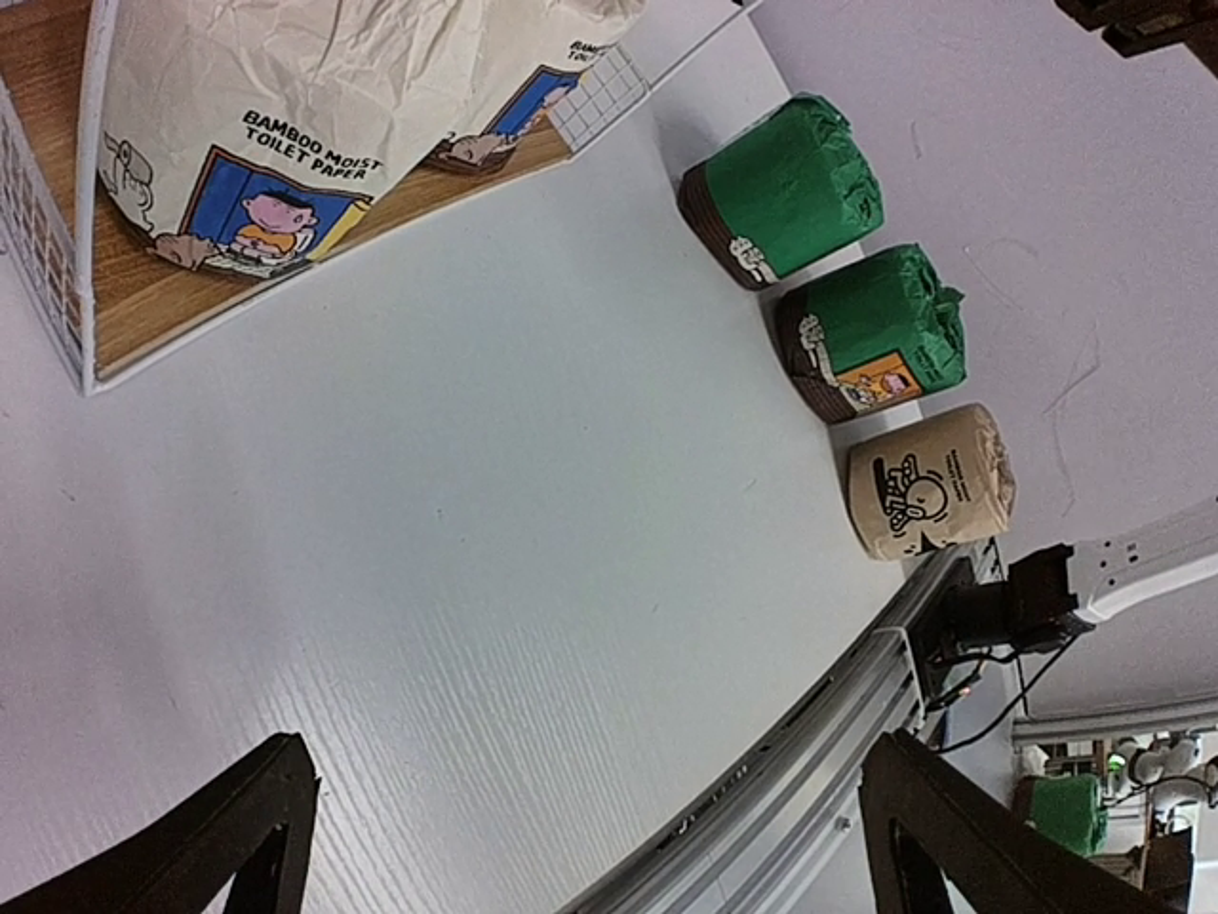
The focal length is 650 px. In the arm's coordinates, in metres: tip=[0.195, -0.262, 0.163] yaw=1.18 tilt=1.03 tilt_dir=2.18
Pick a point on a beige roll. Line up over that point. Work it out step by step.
Beige roll: pixel (933, 484)
Spot straight below the gripper: (297, 711)
Gap right in the image ~ 0.405 m
Gap up in the image ~ 0.146 m
Image right, in the arm's axes = (cos(yaw), sin(yaw)) = (cos(1.18), sin(1.18)) = (0.381, 0.925)
Image up, in the arm's axes = (-sin(yaw), cos(yaw)) = (-0.925, 0.381)
Move = gap right * image right + gap up * image up = 0.405 * (0.381, 0.925) + 0.146 * (-0.925, 0.381) = (0.019, 0.430) m
Target = tip + move = (0.195, -0.262) + (0.019, 0.430) = (0.214, 0.168) m
Length of the move = sqrt(0.019**2 + 0.430**2) = 0.430 m
Lined up already (within 0.02 m)? 0.430 >= 0.02, so no
